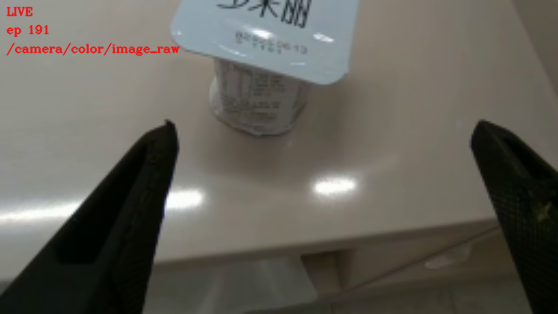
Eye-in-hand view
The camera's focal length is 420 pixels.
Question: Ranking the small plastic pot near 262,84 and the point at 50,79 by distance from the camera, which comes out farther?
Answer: The point at 50,79.

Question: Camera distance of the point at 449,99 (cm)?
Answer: 22.7 centimetres.

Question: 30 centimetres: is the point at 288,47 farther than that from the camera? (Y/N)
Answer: N.

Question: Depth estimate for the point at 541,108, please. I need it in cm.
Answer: 23.2 centimetres.

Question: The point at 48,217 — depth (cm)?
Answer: 17.4 centimetres.

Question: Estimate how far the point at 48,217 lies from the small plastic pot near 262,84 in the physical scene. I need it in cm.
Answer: 10.2 centimetres.

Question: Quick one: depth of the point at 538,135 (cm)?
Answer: 22.5 centimetres.

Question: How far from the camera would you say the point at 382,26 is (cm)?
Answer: 24.2 centimetres.

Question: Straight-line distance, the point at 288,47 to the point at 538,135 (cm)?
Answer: 15.9 centimetres.

